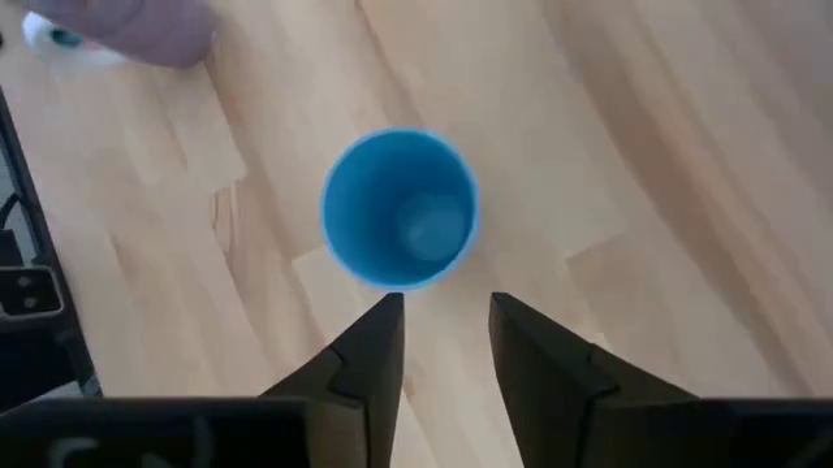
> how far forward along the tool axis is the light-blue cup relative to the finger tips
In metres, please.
0.200 meters
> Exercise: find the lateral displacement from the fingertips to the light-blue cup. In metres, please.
0.020 meters left
